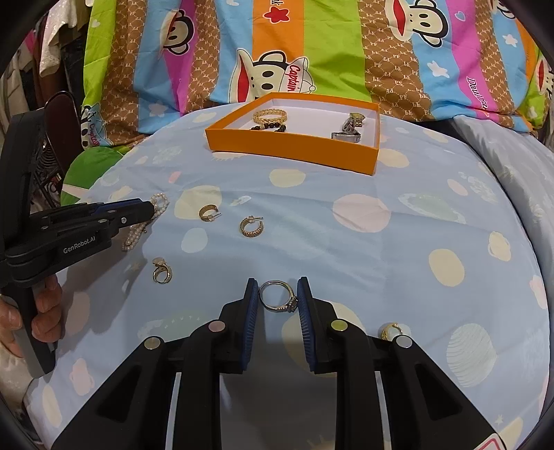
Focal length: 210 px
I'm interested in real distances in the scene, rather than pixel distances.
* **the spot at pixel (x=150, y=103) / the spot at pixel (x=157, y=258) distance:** 617 millimeters
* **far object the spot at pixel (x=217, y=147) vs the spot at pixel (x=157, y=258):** the spot at pixel (x=217, y=147)
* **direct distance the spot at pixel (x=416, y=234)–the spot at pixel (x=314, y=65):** 473 millimeters
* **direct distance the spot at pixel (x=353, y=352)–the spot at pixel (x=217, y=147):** 269 millimeters
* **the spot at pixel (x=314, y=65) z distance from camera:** 393 millimeters
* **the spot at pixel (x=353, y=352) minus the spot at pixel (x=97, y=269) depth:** -93 millimeters
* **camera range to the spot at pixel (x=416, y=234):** 147 millimeters
